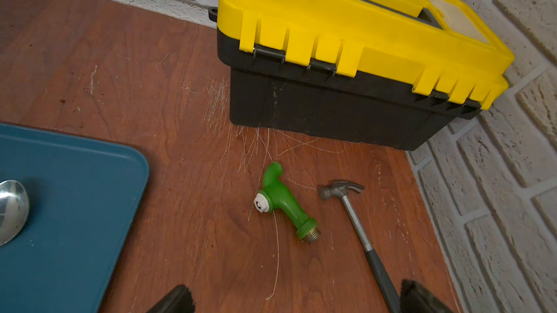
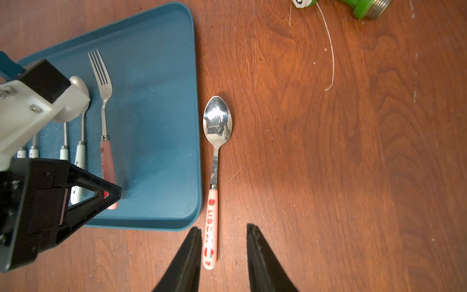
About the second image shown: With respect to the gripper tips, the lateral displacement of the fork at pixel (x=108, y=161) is 0.160 m to the left.
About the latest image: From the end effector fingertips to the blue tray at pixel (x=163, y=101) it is 0.174 m.
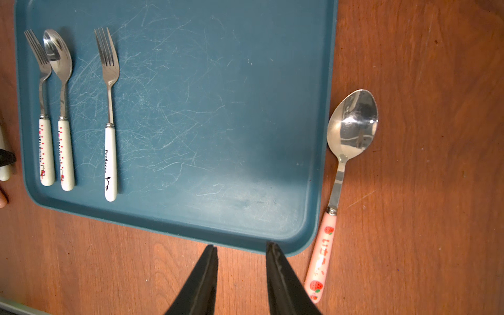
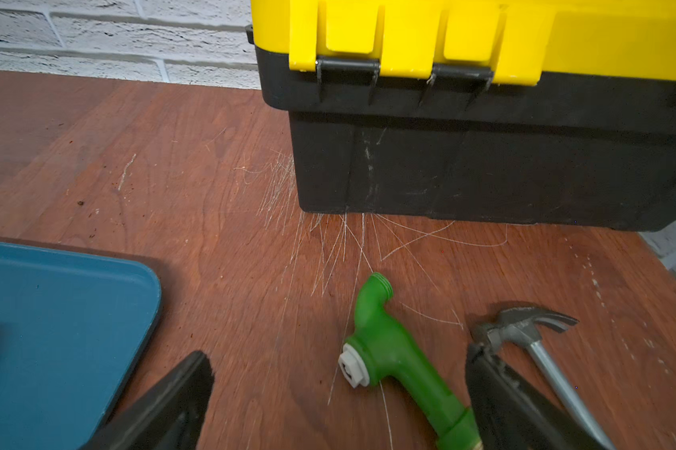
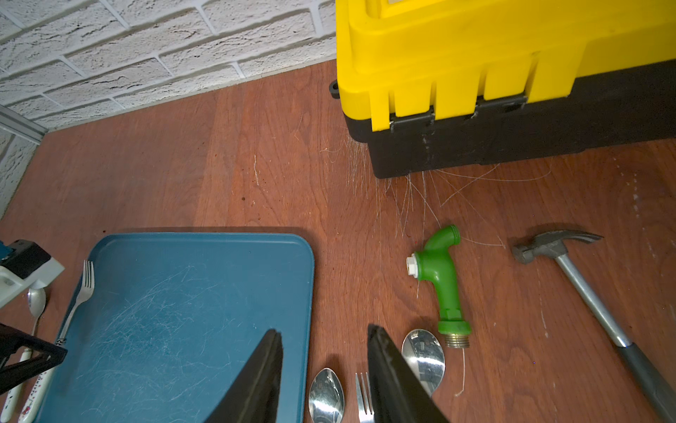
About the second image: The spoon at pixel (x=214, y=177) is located 0.089 m from the end effector's fingertips.
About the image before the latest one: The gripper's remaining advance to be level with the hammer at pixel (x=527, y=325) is 0.056 m.
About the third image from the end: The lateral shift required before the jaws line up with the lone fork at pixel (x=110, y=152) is 0.152 m to the left.
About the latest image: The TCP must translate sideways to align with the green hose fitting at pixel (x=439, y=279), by 0.103 m to the right.
